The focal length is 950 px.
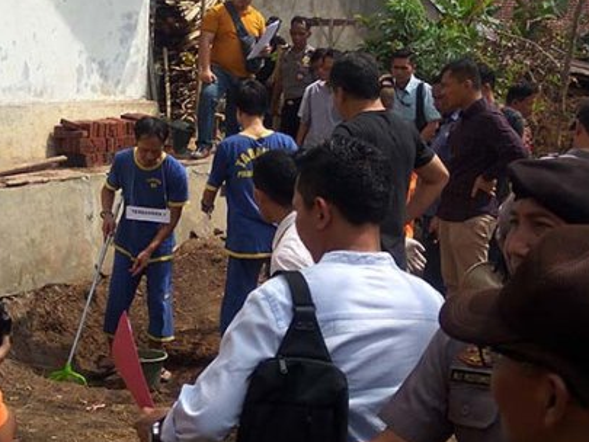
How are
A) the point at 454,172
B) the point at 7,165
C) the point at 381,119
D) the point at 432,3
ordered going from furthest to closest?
the point at 432,3 > the point at 7,165 > the point at 454,172 > the point at 381,119

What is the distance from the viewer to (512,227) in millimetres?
2370

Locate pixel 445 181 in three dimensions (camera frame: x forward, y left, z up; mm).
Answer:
(5434, -843, 221)

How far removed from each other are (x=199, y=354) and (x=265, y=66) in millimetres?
5323

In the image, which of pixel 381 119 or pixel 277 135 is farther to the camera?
pixel 277 135

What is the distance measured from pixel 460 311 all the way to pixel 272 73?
10.6m

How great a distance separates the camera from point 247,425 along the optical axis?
7.01ft

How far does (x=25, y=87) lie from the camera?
804cm

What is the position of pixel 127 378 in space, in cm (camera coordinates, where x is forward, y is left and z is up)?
(250, 45, -42)

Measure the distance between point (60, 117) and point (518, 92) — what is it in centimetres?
392

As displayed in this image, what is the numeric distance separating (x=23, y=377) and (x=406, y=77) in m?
4.12

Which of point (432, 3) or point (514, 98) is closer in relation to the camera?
point (514, 98)

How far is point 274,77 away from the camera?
38.1ft

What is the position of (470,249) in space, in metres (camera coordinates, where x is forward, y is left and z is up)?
(6.38, -1.15, -0.19)

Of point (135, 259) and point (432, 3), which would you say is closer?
point (135, 259)

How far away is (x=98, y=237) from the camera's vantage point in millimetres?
8230

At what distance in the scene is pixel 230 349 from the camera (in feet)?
7.05

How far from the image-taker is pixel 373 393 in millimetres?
2248

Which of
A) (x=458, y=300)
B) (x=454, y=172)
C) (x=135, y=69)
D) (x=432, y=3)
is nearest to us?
(x=458, y=300)

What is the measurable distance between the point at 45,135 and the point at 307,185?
626 centimetres

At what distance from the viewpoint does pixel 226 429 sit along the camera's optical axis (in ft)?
7.06

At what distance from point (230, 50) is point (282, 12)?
470cm

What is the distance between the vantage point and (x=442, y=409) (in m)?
2.01
